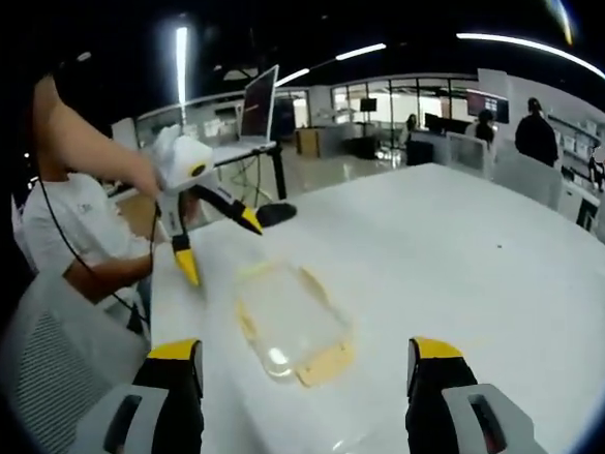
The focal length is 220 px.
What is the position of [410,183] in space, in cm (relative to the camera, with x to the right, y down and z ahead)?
(36.3, -15.1, 66.9)

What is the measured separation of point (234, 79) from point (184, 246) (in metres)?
5.259

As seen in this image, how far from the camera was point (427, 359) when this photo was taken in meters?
0.074

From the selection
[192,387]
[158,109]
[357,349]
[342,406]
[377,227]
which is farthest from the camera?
[158,109]

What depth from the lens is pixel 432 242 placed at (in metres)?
0.358

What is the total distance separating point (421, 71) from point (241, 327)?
17.887ft

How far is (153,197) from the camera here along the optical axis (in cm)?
25.1

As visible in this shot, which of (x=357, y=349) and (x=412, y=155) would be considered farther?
(x=412, y=155)

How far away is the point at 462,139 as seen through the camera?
1.534m

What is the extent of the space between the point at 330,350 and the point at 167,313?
24.0 cm

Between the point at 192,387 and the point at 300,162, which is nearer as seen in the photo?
the point at 192,387

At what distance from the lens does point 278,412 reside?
0.147 meters

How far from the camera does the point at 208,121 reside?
14.001 ft

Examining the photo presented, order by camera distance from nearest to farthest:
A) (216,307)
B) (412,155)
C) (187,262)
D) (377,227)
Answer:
(187,262), (216,307), (377,227), (412,155)

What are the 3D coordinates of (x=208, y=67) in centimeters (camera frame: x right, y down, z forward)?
(-202.9, -349.4, 349.9)

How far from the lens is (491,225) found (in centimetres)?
38.5

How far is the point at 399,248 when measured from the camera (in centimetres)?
35.7

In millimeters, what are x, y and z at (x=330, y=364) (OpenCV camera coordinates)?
(28, 140, 190)

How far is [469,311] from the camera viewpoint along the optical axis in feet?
0.690

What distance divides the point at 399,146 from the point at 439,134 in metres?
1.077

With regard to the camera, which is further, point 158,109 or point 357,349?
point 158,109

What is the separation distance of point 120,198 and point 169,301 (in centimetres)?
160.9

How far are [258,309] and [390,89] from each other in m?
5.340
